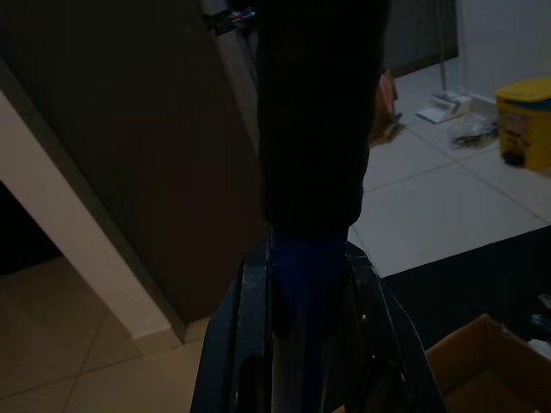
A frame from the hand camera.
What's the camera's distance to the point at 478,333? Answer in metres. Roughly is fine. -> about 0.67 metres
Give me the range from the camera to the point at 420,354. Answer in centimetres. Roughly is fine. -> about 7 centimetres
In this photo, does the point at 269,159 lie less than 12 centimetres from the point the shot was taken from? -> yep
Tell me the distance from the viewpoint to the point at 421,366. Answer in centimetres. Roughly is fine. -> about 6 centimetres
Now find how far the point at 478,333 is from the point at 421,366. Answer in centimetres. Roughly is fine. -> about 74 centimetres
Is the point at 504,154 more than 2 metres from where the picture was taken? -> nope
